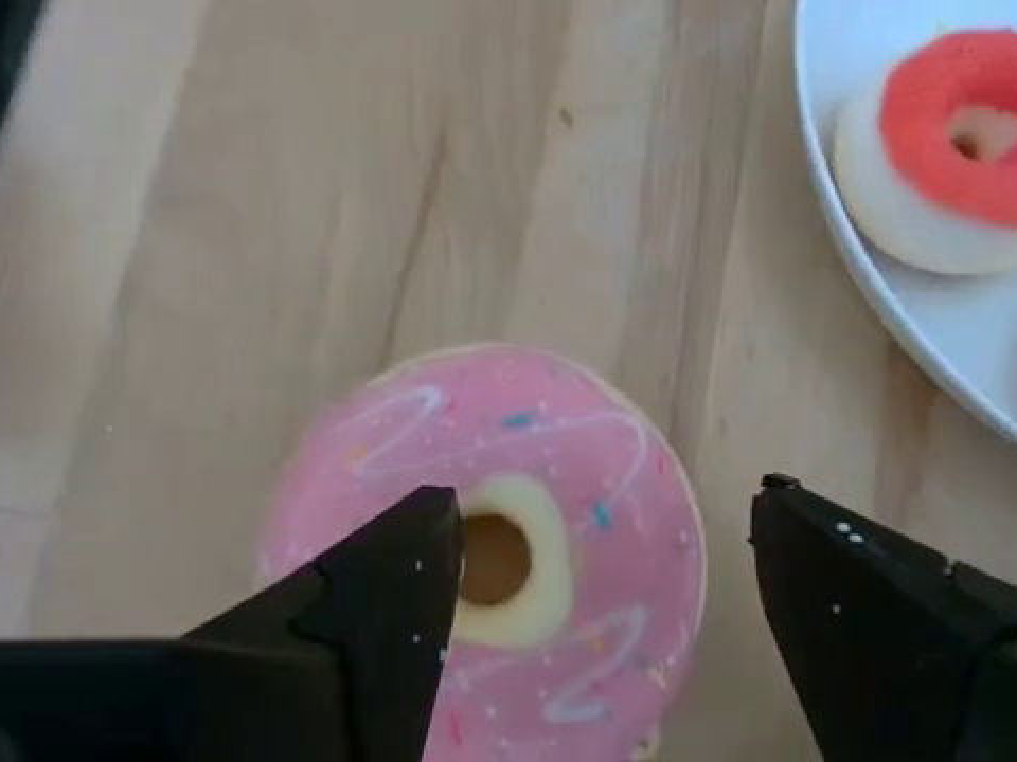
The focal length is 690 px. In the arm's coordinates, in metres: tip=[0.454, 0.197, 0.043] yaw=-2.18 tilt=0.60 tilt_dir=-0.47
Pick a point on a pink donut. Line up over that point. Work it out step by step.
Pink donut: pixel (486, 413)
Where the gripper would land: (608, 504)
Offset right in the picture ≈ -0.022 m
Offset up in the picture ≈ 0.015 m
Picture right, in the arm's axes = (cos(yaw), sin(yaw)) = (cos(-2.18), sin(-2.18)) = (-0.572, -0.820)
Picture up, in the arm's axes = (-sin(yaw), cos(yaw)) = (0.820, -0.572)
Move = offset right × picture right + offset up × picture up = -0.022 × (-0.572, -0.820) + 0.015 × (0.820, -0.572) = (0.025, 0.009) m
Target = tip + move = (0.454, 0.197) + (0.025, 0.009) = (0.479, 0.206) m
Distance to move = √(0.025² + 0.009²) = 0.027 m
Already lined up (within 0.02 m)? 0.027 ≥ 0.02, so no
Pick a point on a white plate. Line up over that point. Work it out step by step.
White plate: pixel (967, 320)
Where the gripper would land: (608, 504)
Offset right in the picture ≈ 0.069 m
Offset up in the picture ≈ 0.035 m
Picture right, in the arm's axes = (cos(yaw), sin(yaw)) = (cos(-2.18), sin(-2.18)) = (-0.572, -0.820)
Picture up, in the arm's axes = (-sin(yaw), cos(yaw)) = (0.820, -0.572)
Move = offset right × picture right + offset up × picture up = 0.069 × (-0.572, -0.820) + 0.035 × (0.820, -0.572) = (-0.011, -0.077) m
Target = tip + move = (0.454, 0.197) + (-0.011, -0.077) = (0.443, 0.120) m
Distance to move = √((-0.011)² + (-0.077)²) = 0.078 m
Already lined up (within 0.02 m)? 0.078 ≥ 0.02, so no
